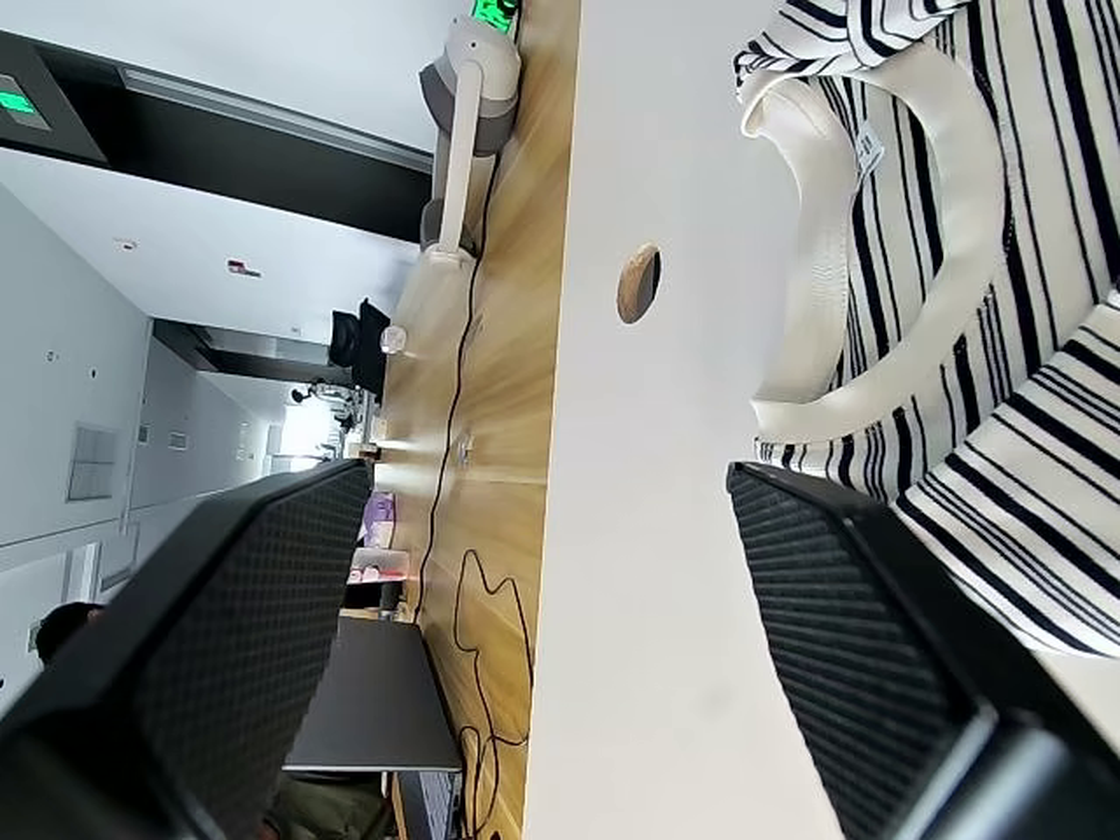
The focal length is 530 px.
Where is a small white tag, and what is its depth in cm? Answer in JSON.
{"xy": [868, 147], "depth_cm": 17.7}
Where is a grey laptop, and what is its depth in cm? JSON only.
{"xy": [375, 718], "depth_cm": 57.9}
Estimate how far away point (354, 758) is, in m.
0.505
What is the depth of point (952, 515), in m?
0.135
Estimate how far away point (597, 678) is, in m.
0.325
